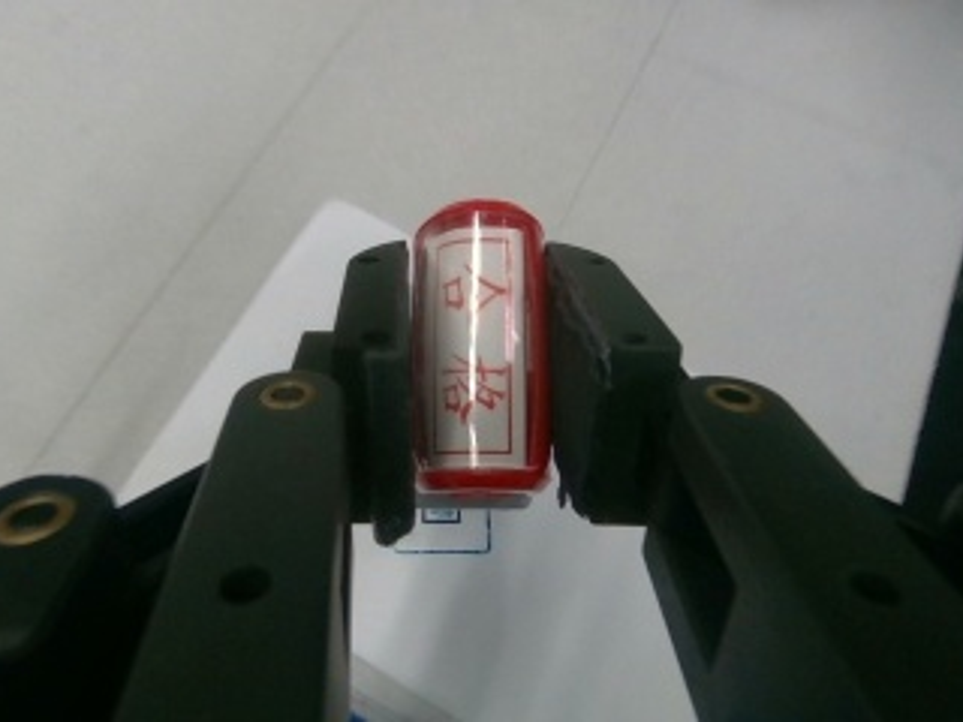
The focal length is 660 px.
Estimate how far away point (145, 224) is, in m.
0.19
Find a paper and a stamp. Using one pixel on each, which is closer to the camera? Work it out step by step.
Paper: pixel (305, 287), depth ≈ 18.3 cm
Stamp: pixel (479, 353), depth ≈ 10.2 cm
Depths: 10.2 < 18.3
Closer to the camera: stamp
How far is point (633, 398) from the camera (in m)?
0.08
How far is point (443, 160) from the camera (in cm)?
19.8
